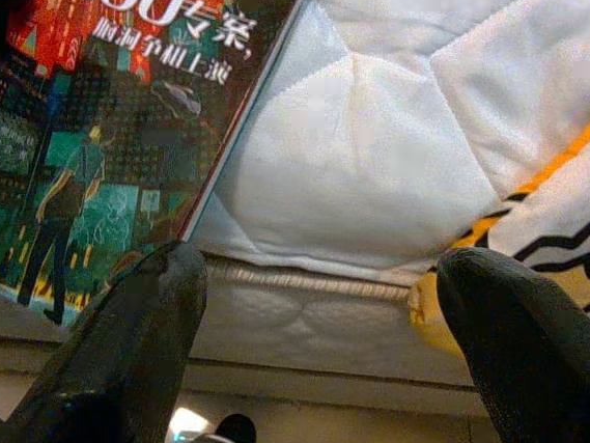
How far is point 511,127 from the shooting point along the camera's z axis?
0.19 meters

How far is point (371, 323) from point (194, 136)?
17.1cm

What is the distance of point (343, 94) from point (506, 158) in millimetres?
79

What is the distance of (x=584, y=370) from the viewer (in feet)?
0.19

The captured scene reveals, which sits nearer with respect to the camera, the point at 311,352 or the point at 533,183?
the point at 533,183

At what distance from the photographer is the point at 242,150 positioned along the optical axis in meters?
0.18

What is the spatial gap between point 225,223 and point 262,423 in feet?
1.78

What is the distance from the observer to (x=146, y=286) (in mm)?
74

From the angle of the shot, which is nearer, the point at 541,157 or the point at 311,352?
the point at 541,157

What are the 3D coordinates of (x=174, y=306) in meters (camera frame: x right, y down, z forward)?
(-0.022, 0.015, 0.076)

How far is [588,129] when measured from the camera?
0.18 metres

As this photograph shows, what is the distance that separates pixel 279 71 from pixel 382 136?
2.06 inches

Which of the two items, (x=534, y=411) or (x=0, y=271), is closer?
(x=534, y=411)

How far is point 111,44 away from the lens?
17.0 cm

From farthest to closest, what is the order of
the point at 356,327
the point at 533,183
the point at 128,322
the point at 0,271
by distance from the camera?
the point at 356,327 > the point at 533,183 > the point at 0,271 > the point at 128,322

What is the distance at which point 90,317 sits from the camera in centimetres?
6.8

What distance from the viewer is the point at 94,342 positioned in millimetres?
62

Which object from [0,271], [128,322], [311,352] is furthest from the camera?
[311,352]

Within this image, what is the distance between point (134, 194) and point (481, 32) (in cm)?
16.7

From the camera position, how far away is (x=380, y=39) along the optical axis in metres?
0.18

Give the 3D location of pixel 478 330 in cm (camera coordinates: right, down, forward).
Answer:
(3.7, 2.2, 8.5)

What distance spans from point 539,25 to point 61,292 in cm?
23.3

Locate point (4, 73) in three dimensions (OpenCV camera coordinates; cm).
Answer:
(-11.9, -6.1, 16.9)
